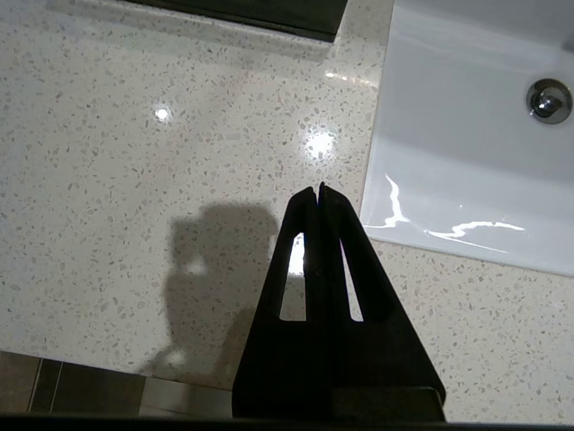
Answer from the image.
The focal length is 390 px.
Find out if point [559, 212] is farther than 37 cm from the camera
Yes.
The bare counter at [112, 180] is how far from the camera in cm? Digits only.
29.7
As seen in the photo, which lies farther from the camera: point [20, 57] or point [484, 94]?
point [484, 94]
